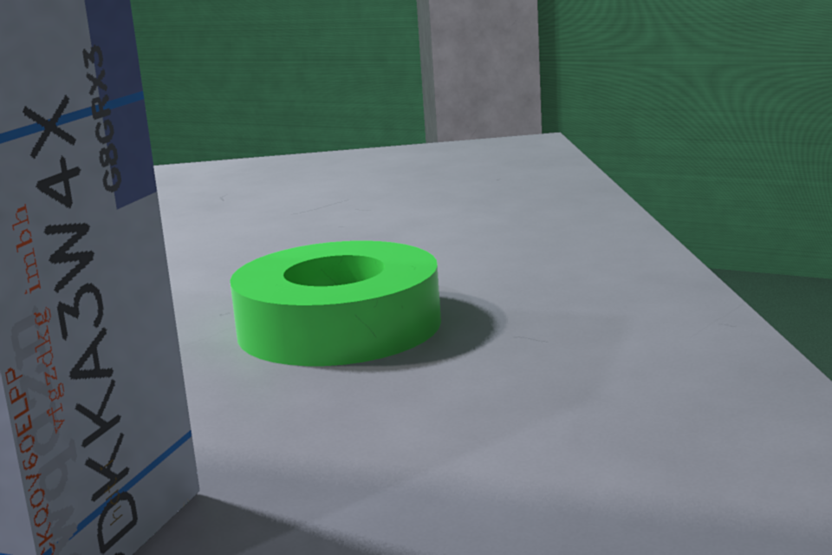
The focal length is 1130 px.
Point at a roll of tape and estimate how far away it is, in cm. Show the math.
Position in the image: (338, 311)
Edges: (234, 312), (439, 294)
Apparent size = sqrt((439 - 234)**2 + (312 - 294)**2) = 206 px
Actual size ~ 6.3 cm
Depth = focal length * actual size / apparent size = 1130 * 6.3 / 206 = 34.6 cm
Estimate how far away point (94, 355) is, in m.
0.22
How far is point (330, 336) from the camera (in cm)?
32.7
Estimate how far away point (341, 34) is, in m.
3.15
